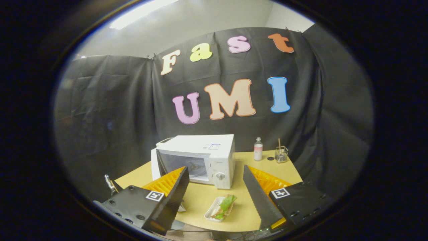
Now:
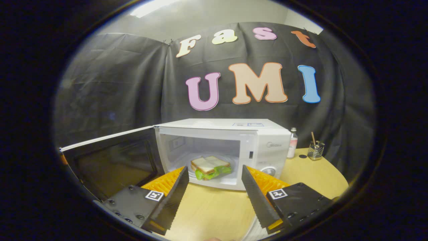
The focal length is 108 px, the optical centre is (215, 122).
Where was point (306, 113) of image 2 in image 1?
[276, 122]
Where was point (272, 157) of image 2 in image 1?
[220, 167]
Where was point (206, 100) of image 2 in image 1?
[190, 116]
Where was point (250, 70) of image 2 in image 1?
[222, 90]
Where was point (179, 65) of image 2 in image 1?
[164, 83]
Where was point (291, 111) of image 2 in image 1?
[260, 121]
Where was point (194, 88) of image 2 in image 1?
[179, 105]
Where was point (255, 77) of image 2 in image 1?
[227, 95]
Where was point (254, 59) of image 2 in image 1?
[226, 76]
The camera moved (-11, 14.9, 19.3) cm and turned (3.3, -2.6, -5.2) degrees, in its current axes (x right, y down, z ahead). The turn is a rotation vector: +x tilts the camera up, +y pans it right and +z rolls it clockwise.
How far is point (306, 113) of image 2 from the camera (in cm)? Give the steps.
Match in image 1: (276, 122)
Lens distortion: too large to triangulate
Depth by eye ≈ 50.9 cm
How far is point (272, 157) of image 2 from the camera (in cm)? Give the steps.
Match in image 1: (220, 167)
Lens distortion: too large to triangulate
Depth by eye ≈ 20.6 cm
